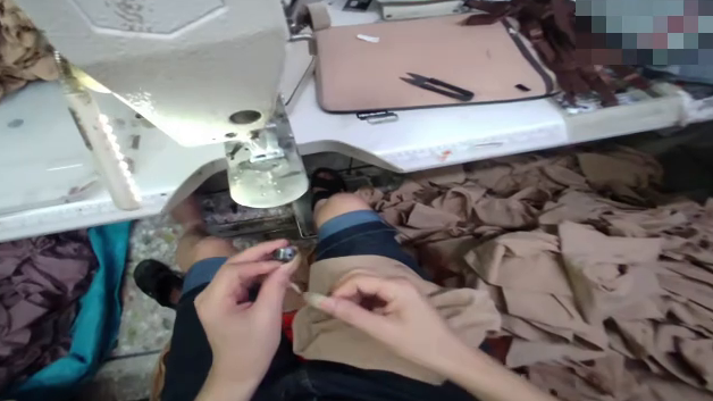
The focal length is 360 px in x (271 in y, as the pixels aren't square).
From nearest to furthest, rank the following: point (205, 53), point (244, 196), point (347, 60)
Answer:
point (205, 53) < point (244, 196) < point (347, 60)

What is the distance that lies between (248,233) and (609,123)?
0.977 m

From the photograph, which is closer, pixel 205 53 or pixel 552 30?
pixel 205 53

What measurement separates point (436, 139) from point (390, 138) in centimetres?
5.7

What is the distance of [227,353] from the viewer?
32.3 centimetres

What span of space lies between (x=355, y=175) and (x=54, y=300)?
1.062 metres

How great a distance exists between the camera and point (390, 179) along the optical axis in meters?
1.334

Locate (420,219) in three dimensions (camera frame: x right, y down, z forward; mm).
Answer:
(158, 59, 1012)

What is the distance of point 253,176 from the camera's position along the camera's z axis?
291 mm

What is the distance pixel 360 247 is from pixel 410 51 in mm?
397

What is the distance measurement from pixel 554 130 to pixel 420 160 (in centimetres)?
17.6

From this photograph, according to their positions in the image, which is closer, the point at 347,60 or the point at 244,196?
the point at 244,196

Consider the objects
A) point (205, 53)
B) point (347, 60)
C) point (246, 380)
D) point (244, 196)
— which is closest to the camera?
point (205, 53)

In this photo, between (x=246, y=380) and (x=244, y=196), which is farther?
(x=246, y=380)

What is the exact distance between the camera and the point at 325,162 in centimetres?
122.7

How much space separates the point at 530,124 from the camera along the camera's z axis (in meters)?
0.492

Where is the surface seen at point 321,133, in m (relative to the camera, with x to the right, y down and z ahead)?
(-0.045, -0.118, 0.465)

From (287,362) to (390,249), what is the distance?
241mm

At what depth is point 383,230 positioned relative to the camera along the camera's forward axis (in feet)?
1.885

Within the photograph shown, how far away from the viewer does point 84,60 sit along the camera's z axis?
110mm

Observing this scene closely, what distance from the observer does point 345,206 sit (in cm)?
59.3

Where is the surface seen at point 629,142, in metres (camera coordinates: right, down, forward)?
(0.862, -0.263, 1.329)

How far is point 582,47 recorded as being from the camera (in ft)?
1.787
